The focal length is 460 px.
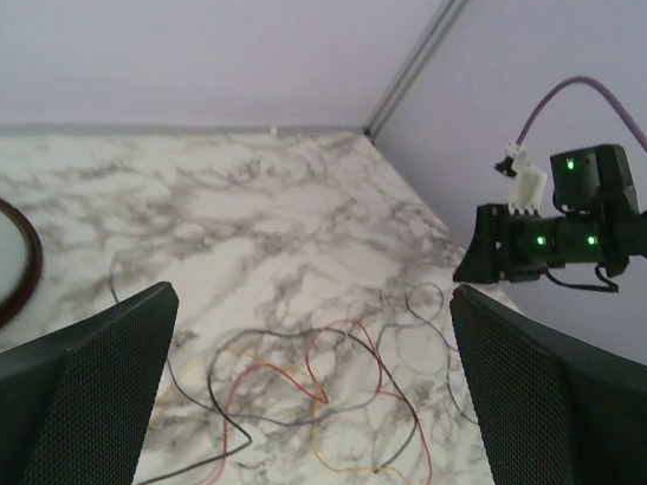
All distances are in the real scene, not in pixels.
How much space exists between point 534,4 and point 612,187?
1.583 feet

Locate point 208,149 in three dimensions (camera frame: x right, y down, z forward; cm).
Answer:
(-17.5, -14.2, 70.3)

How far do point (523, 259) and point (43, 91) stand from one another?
62.5cm

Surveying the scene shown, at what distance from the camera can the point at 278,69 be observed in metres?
0.765

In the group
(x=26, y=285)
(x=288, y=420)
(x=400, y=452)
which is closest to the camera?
(x=26, y=285)

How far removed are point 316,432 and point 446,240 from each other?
48.6cm

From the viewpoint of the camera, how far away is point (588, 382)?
76 mm

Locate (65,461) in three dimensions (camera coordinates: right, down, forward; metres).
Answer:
(-0.048, 0.041, 0.086)

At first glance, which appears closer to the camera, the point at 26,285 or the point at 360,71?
the point at 26,285

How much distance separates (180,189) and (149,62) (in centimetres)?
18.0

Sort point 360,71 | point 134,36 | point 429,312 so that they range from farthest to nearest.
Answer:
point 360,71 > point 429,312 > point 134,36

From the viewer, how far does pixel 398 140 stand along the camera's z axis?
1.029 m

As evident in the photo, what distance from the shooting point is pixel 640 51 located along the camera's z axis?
0.696 m

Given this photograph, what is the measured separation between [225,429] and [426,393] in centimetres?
26.5

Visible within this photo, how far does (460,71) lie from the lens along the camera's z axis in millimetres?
899

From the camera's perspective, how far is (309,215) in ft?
2.324

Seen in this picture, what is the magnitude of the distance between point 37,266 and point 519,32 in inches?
32.46

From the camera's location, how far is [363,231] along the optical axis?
0.749 meters

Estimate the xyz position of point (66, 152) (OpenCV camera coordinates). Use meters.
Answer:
(-0.318, -0.112, 0.565)

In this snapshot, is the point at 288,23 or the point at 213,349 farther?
the point at 288,23

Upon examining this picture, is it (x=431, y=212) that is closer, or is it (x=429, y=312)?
(x=429, y=312)

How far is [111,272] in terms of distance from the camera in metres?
0.485

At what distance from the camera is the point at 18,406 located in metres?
0.072
